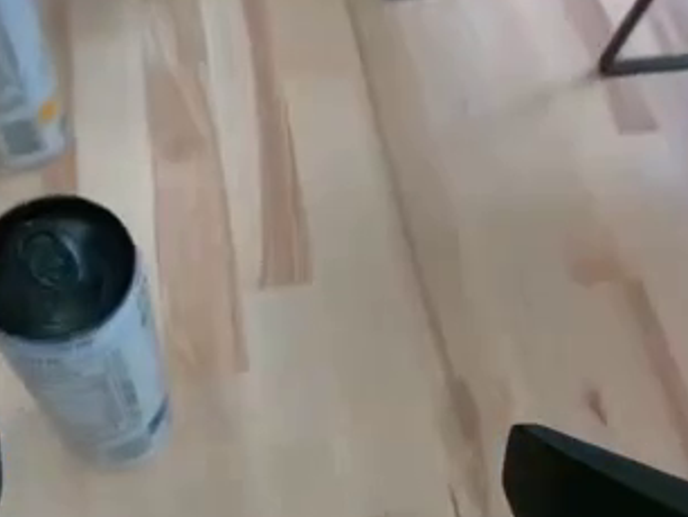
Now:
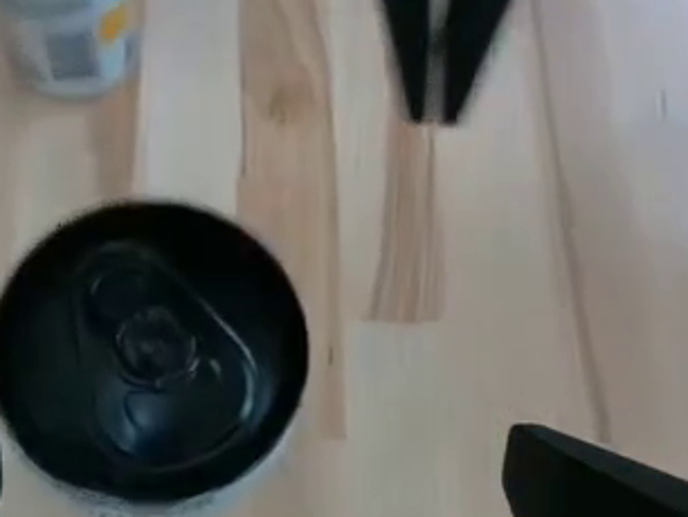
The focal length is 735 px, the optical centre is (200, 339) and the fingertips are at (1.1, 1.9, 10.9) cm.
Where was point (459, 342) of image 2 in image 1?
[330, 295]
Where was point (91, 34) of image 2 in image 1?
[33, 121]
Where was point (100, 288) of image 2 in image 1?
[23, 246]
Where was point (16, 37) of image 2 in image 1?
out of view
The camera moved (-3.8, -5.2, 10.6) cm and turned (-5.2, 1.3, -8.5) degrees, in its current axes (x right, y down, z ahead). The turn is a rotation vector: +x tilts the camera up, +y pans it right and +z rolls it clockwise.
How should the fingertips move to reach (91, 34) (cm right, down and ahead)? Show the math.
In image 1: (33, 121)
Lens distortion: small
Without the rotation = (33, 121) rotated by (5.2, -1.3, 8.5) degrees = (50, 20)
Parallax in x = 50 − 91 = -41 px
Pixels from centre = 50 − 200 = -150 px
Depth = (focal length × move right − pixels from centre × move ahead) / parallax = (735 × (-3.8) − (-150) × 10.6) / (-41) = (-2793 − (-1590)) / (-41) = -1203 / (-41) = 29.3 cm
Right of the camera = (x − centre x) × depth / focal length = (91 − 200) × 29.3 / 735 = -4.3 cm
Down from the camera = (y − centre y) × depth / focal length = (34 − 339) × 29.3 / 735 = -12.2 cm
From the fingertips = (right, down, depth) − fingertips = (-4.3, -12.2, 29.3) − (1.1, 1.9, 10.9) = (-5.4, -14.1, 18.4) cm
Would closing now pinch that exact spot? no
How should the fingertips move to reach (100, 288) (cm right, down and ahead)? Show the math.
In image 1: (23, 246)
Lens distortion: small
Without the rotation = (23, 246) rotated by (5.2, -1.3, 8.5) degrees = (23, 150)
Parallax in y = 150 − 288 = -138 px
Pixels from centre = 150 − 339 = -189 px
Depth = (focal length × move down − pixels from centre × move ahead) / parallax = (735 × (-5.2) − (-189) × 10.6) / (-138) = (-3822 − (-2003.4)) / (-138) = -1818.6 / (-138) = 13.2 cm
Right of the camera = (x − centre x) × depth / focal length = (100 − 200) × 13.2 / 735 = -1.8 cm
Down from the camera = (y − centre y) × depth / focal length = (288 − 339) × 13.2 / 735 = -0.9 cm
From the fingertips = (right, down, depth) − fingertips = (-1.8, -0.9, 13.2) − (1.1, 1.9, 10.9) = (-2.9, -2.8, 2.3) cm
Would closing now pinch that exact spot? no
